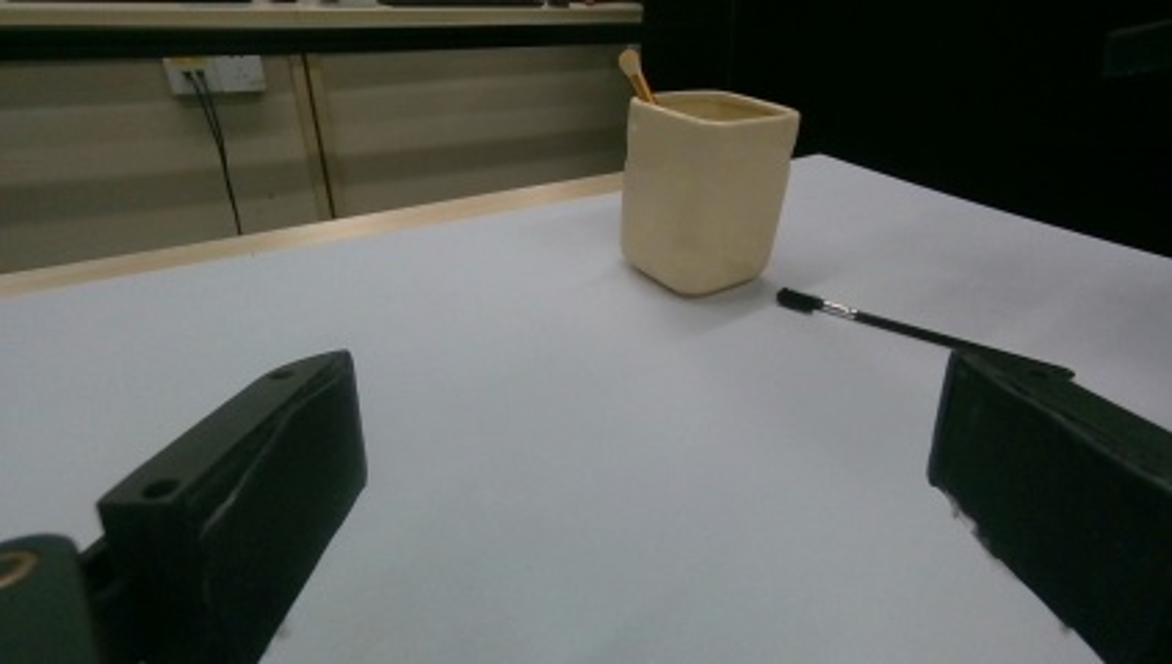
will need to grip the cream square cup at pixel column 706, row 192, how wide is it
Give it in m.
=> About 0.099 m, judging by the image.
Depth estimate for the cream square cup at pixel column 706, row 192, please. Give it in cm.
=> Estimated at 33.9 cm.
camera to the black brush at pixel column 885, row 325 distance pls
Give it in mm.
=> Approximately 359 mm.
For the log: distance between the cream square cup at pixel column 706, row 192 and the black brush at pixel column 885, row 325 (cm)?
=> It comes to 13.6 cm.
